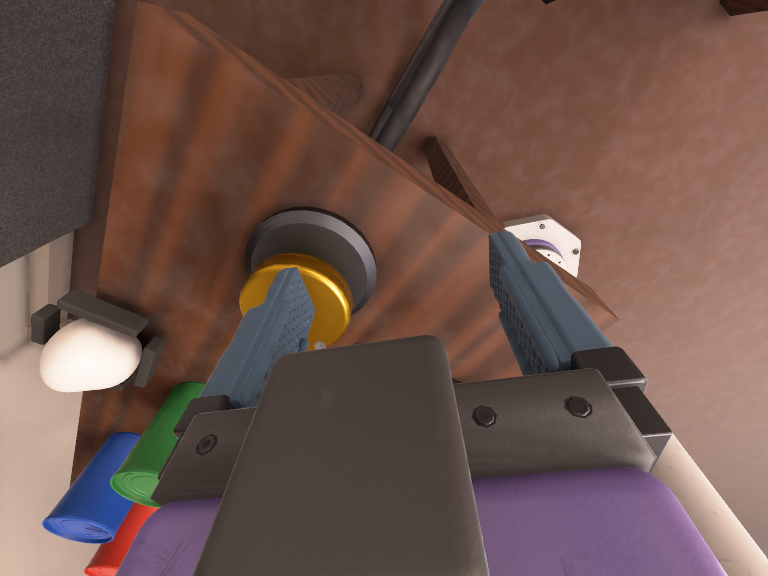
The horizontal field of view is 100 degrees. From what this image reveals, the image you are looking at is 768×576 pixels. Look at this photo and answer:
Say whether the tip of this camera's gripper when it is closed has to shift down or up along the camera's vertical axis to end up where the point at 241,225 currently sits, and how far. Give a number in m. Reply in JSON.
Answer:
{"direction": "up", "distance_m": 0.041}

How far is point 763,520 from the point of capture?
2.303 m

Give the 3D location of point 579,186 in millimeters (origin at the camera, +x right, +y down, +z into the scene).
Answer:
(619, -322, 1025)

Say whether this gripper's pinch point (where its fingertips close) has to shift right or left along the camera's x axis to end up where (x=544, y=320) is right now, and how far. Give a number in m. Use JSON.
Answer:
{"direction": "right", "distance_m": 0.042}

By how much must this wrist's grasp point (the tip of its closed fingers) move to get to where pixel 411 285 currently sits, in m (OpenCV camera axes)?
(0.018, 0.004, 0.112)

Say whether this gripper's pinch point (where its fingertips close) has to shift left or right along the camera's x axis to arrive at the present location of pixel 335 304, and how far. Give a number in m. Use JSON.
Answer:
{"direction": "left", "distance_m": 0.036}

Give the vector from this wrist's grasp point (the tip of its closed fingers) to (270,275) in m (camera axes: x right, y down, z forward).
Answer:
(-0.074, -0.001, 0.039)

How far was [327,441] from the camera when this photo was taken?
4.3cm

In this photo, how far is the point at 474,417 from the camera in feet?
0.212

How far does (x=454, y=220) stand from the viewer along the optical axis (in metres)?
0.237

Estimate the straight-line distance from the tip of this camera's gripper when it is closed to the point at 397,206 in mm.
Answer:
91

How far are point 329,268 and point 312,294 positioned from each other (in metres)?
0.020

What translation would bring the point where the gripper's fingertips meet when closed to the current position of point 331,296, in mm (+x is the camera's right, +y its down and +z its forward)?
(-38, 12, 47)

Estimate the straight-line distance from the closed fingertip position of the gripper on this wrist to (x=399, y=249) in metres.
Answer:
0.097

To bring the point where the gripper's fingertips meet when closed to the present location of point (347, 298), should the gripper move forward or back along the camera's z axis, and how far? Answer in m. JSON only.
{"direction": "forward", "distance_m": 0.053}

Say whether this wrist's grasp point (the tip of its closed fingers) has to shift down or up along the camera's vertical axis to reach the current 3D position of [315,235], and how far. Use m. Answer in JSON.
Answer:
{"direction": "up", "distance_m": 0.031}

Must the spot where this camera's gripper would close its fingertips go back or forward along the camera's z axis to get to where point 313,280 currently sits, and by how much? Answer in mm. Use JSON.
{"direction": "forward", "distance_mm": 40}

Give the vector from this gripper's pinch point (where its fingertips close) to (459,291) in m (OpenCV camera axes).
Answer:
(0.058, 0.009, 0.114)

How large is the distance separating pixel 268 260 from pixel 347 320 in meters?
0.064

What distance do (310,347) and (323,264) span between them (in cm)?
6.4
